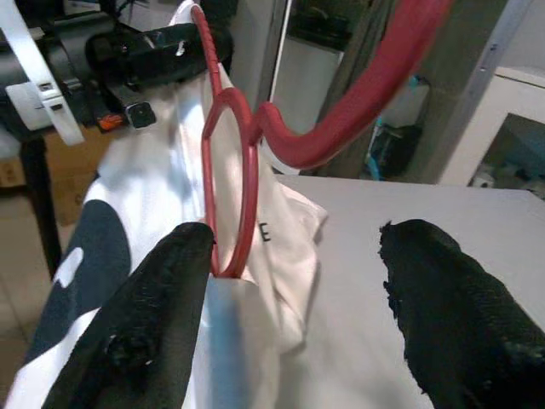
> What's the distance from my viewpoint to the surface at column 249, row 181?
around 11.5 cm
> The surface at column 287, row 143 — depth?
around 7.5 cm
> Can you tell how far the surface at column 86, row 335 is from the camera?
around 6.2 cm
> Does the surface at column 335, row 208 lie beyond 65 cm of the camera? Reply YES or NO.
NO
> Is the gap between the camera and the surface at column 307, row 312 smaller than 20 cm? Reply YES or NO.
NO
